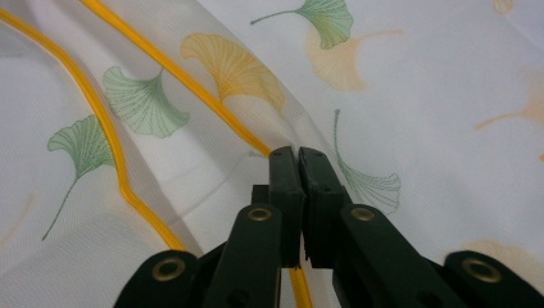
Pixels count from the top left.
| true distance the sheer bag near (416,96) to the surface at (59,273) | 7 inches |
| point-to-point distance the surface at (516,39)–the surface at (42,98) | 11 inches |
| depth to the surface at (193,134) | 6 inches |
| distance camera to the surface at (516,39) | 7 inches |
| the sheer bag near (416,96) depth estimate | 6 inches |
